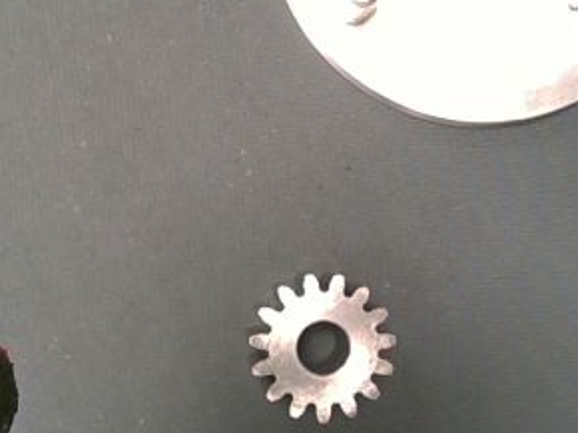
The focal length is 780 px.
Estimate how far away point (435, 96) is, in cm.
24.4
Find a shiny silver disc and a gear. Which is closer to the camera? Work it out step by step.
Shiny silver disc: at (455, 52), depth ≈ 24.4 cm
Gear: at (323, 306), depth ≈ 21.8 cm
Compare the depths: 21.8 < 24.4
Closer to the camera: gear
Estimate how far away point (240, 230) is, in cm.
24.0
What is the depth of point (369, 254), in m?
0.244
